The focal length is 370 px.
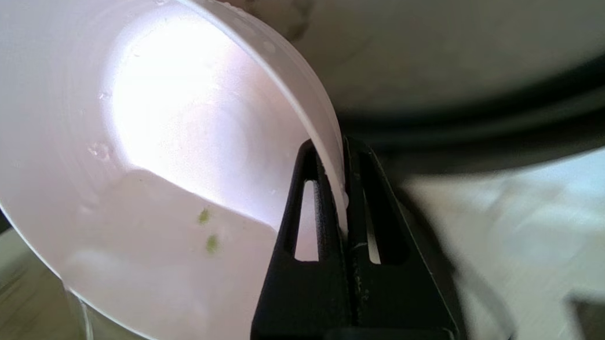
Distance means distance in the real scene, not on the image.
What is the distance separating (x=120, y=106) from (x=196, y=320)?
0.377 feet

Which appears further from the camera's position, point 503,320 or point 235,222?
point 503,320

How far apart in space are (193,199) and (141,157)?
3.7 centimetres

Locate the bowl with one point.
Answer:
(148, 158)

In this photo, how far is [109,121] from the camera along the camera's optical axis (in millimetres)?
192

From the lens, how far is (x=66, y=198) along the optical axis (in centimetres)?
18.6

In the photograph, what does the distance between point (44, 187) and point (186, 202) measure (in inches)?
2.68

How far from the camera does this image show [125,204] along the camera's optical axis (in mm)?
204

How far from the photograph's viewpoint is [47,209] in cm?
17.8

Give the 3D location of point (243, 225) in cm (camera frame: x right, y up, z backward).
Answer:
(-3.3, -3.1, -20.7)

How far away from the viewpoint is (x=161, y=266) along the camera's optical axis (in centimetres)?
20.1

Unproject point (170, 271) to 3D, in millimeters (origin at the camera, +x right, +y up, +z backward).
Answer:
(-71, -55, -200)

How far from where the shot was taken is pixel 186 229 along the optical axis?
8.20 inches

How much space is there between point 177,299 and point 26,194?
87mm

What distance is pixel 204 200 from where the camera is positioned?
211mm

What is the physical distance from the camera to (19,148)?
0.168 meters
